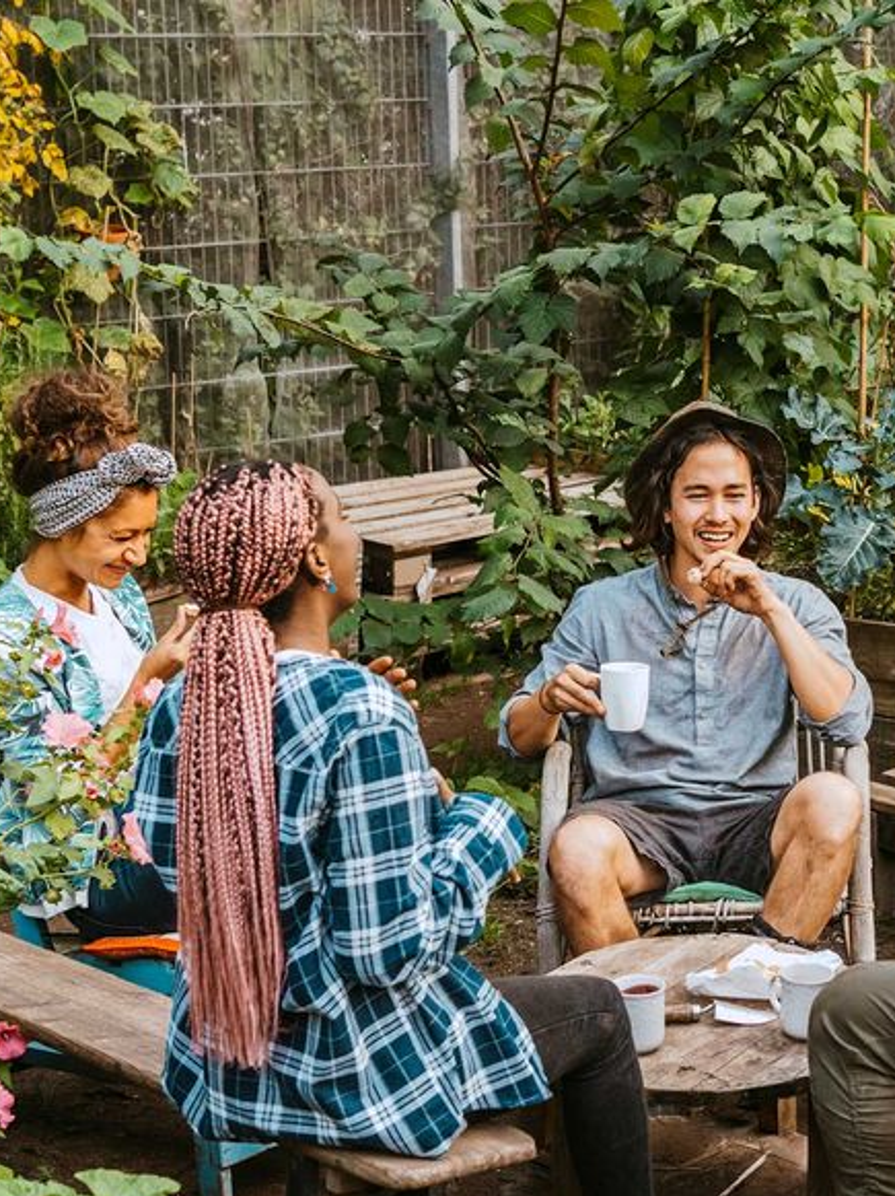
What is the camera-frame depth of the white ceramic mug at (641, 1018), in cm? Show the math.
Opposite edges: (635, 974), (658, 1050)
Real span across the line of sight ≈ 13.0 cm
Apparent span = √((658 - 635)² + (1050 - 974)²) = 79 px
Focal length ≈ 2270 px
Distance from the camera = focal length · real span / apparent span = 2270 · 13.0 / 79 = 373.5 cm
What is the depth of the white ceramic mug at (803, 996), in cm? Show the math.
Opposite edges: (826, 951), (783, 1033)
Real span across the line of sight ≈ 15.4 cm
Apparent span = √((826 - 783)² + (1033 - 951)²) = 93 px
Distance from the camera = focal length · real span / apparent span = 2270 · 15.4 / 93 = 375.9 cm
